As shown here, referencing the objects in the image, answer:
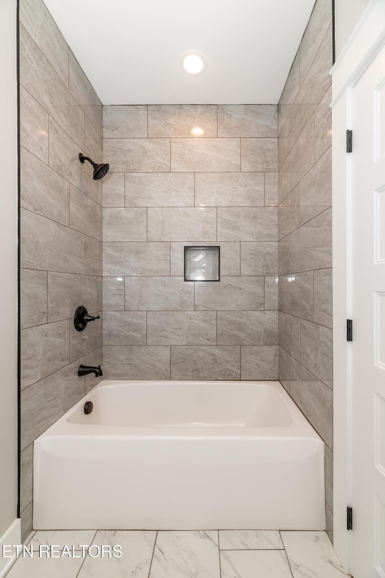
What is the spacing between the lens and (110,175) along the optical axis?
2471 millimetres

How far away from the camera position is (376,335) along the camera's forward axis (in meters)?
1.14

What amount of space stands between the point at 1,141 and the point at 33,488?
5.26 ft

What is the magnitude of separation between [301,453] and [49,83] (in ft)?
7.50

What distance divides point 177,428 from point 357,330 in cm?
100

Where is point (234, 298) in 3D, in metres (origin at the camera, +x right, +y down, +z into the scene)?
(0.33, 0.08, 2.47)

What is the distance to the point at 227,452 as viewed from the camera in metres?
1.53

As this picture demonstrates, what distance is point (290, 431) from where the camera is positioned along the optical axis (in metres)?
1.59

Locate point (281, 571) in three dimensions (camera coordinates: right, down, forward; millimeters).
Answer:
(375, 1186, 1310)

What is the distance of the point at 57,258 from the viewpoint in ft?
5.70

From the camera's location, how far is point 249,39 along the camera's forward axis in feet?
6.04

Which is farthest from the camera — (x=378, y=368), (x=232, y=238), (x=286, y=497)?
(x=232, y=238)

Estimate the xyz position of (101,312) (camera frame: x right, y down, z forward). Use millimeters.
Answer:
(-721, 184, 2482)

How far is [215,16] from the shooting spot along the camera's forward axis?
66.2 inches

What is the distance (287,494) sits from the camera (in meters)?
1.52

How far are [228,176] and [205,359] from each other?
145 centimetres

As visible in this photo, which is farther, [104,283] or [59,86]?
[104,283]

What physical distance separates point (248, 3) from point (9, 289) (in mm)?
1848

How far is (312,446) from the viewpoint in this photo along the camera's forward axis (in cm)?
152

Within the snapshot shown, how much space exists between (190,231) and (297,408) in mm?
1458

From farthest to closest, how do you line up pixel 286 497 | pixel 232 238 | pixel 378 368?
pixel 232 238
pixel 286 497
pixel 378 368

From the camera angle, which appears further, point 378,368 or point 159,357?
point 159,357

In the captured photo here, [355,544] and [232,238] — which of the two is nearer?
[355,544]
